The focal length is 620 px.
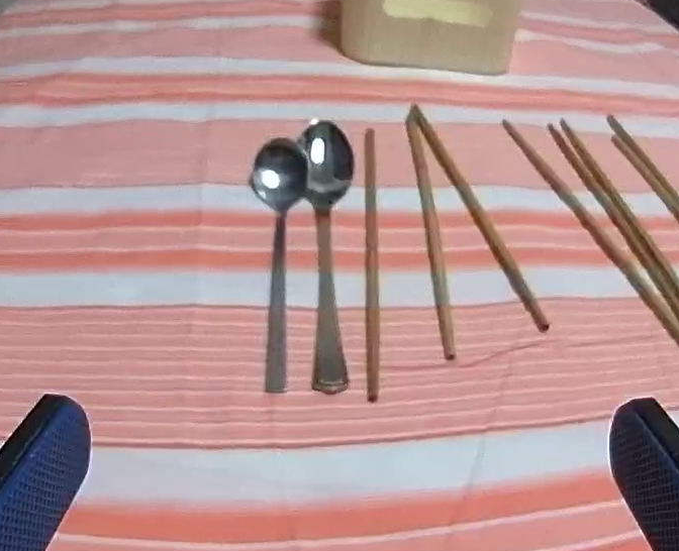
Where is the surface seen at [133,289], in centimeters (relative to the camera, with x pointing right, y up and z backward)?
(-10.6, -0.8, -31.1)

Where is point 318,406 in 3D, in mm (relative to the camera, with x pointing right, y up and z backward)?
(-9, -57, -268)

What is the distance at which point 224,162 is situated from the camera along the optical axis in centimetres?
40.2

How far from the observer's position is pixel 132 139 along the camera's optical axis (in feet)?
1.362

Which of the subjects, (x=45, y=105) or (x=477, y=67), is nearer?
(x=45, y=105)

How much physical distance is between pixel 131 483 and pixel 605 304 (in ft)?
0.851

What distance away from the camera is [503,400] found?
10.86 inches

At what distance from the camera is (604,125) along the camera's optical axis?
0.486 meters

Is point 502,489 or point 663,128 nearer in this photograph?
point 502,489

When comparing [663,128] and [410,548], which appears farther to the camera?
[663,128]

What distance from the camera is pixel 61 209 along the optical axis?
354mm

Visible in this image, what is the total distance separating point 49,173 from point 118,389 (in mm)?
191

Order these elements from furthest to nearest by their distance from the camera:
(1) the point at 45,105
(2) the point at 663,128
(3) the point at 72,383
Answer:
(2) the point at 663,128 > (1) the point at 45,105 > (3) the point at 72,383

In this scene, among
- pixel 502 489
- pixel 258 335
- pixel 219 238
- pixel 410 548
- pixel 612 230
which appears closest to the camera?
pixel 410 548

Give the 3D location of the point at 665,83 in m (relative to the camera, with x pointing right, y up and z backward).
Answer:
(0.341, 0.195, -0.565)

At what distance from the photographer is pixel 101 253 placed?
12.92 inches

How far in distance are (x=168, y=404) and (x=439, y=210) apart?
0.205 meters

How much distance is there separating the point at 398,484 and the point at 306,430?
0.045 meters

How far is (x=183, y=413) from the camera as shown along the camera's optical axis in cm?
25.9

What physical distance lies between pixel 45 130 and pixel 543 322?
14.36 inches

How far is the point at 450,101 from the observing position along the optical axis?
1.607 feet

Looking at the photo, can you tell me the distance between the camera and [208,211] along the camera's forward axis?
0.363 metres

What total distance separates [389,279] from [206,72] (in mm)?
275
